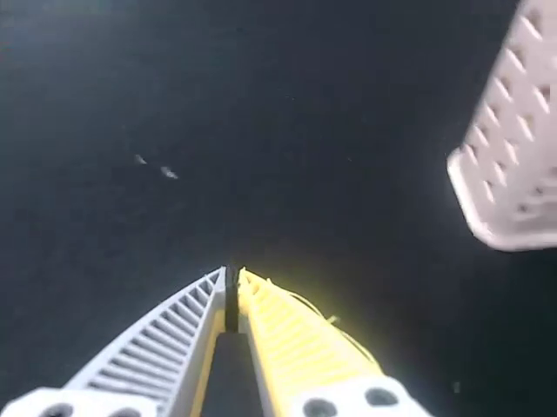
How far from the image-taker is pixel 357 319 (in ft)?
0.672

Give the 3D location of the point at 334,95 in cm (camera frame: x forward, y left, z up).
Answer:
(29.9, -5.0, 8.2)

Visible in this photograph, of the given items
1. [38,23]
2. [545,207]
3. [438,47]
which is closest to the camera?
[545,207]

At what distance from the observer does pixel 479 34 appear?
0.314 meters

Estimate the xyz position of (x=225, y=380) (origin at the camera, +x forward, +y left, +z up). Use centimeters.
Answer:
(19.6, 2.1, -8.7)

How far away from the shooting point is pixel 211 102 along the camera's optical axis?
1.023ft

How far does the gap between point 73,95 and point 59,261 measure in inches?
6.45

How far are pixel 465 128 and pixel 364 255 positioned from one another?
118 mm

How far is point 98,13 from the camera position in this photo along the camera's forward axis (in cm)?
41.2

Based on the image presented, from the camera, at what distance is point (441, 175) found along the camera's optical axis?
245mm

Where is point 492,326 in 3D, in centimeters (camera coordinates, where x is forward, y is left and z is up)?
(19.6, -11.0, -6.1)

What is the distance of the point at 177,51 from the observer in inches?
14.02

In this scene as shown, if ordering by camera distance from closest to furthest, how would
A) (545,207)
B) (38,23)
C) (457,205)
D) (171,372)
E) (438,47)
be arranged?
(171,372)
(545,207)
(457,205)
(438,47)
(38,23)

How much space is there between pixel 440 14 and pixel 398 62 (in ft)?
0.237

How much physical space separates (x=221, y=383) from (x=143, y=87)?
24.7 centimetres

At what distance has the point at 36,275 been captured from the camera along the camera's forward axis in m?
0.245

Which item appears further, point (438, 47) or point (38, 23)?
point (38, 23)

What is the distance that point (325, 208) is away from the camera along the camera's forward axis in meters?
0.243

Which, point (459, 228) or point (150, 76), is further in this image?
point (150, 76)

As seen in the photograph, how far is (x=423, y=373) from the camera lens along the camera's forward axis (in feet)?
0.619

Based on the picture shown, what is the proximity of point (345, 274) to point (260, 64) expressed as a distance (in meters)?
0.198

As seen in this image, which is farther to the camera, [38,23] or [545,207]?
[38,23]

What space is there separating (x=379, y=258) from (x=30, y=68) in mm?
362
